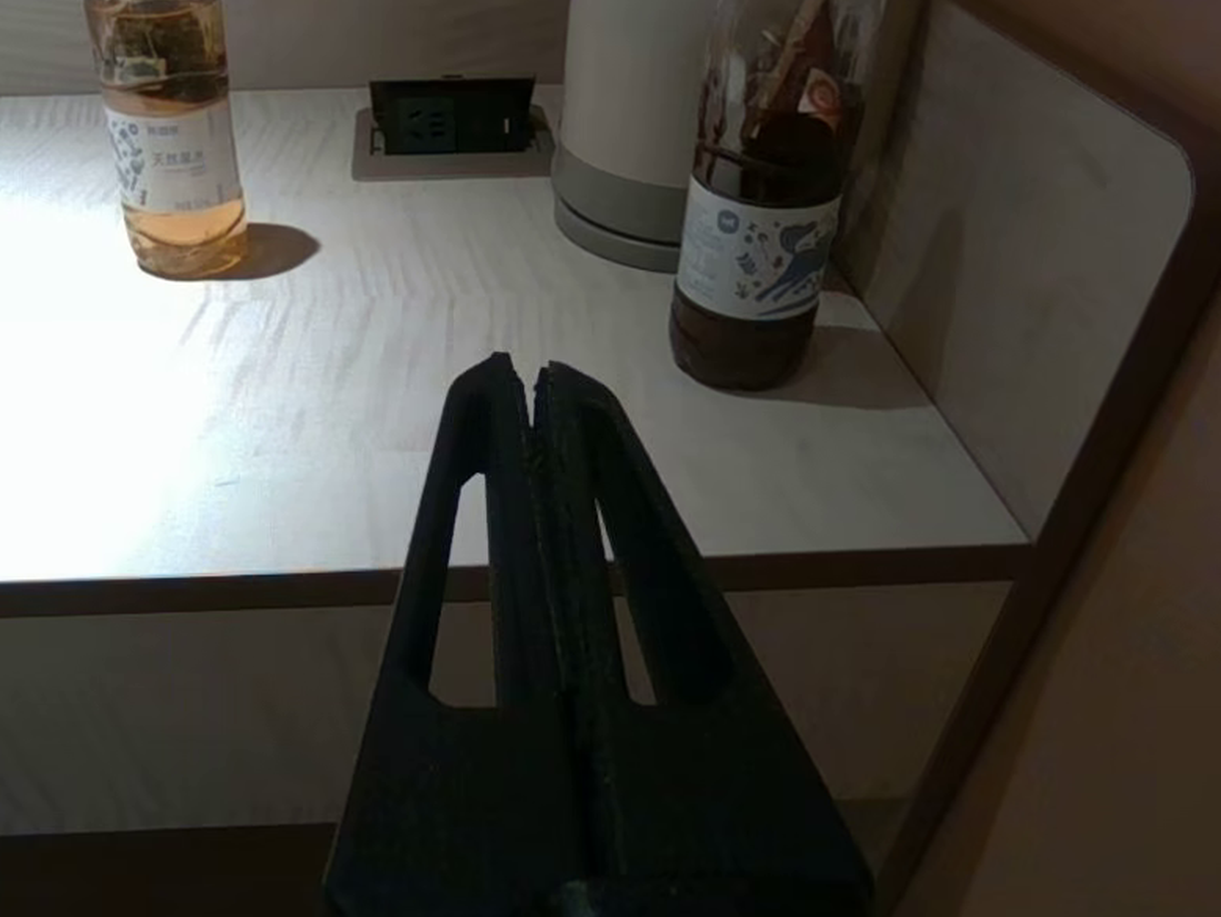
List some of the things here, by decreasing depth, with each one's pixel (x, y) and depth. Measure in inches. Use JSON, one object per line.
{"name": "black power socket", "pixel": [449, 115], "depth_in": 26.8}
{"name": "dark brown bottle", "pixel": [779, 197], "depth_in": 16.0}

